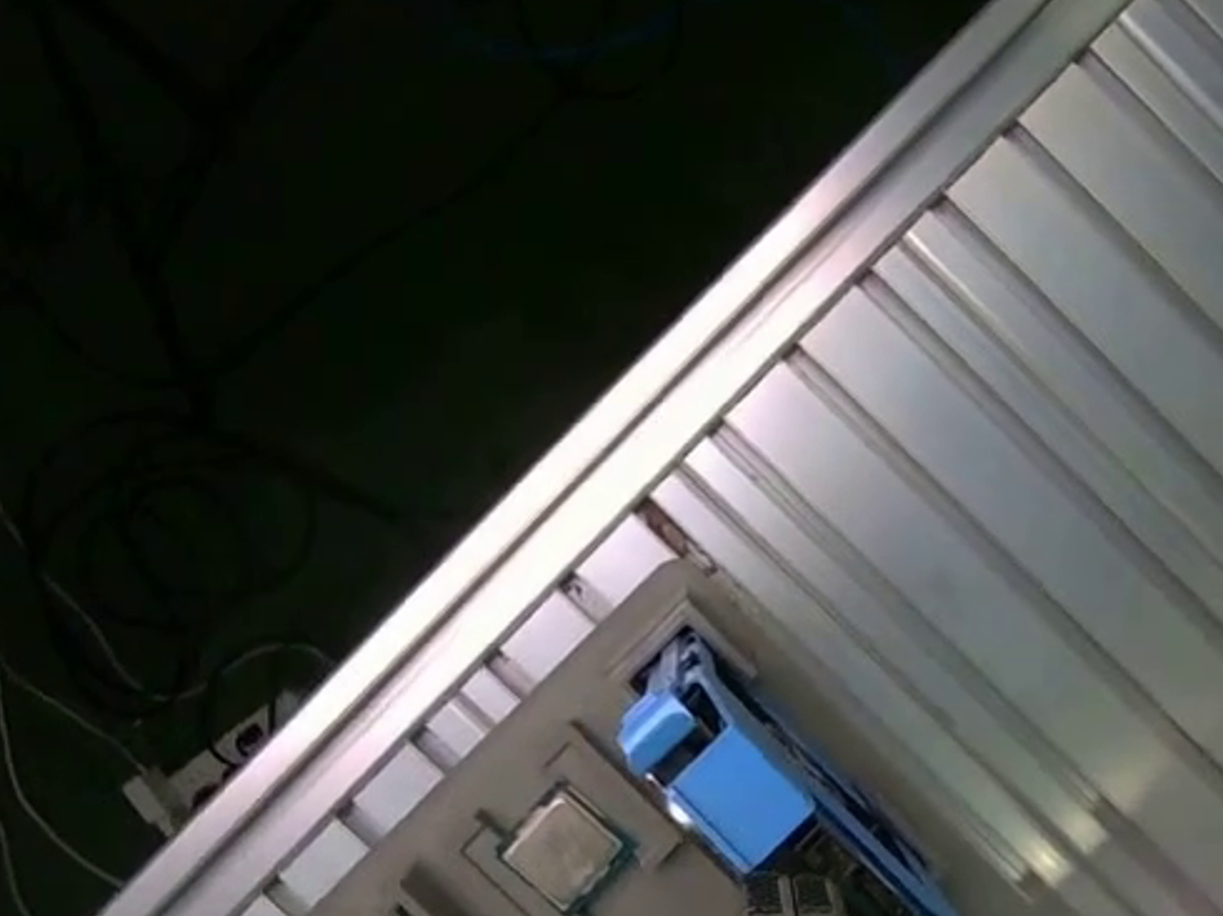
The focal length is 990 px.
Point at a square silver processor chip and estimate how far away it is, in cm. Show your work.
Position in the image: (563, 849)
Edge pixels: (528, 817), (600, 883)
Size in the image = √((600 - 528)² + (883 - 817)²) = 98 px
Physical size ≈ 3.5 cm
Distance = focal length × physical size / size in the image = 990 × 3.5 / 98 = 35.4 cm
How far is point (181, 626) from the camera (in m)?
1.19
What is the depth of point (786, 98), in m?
1.20
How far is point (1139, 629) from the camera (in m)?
0.38
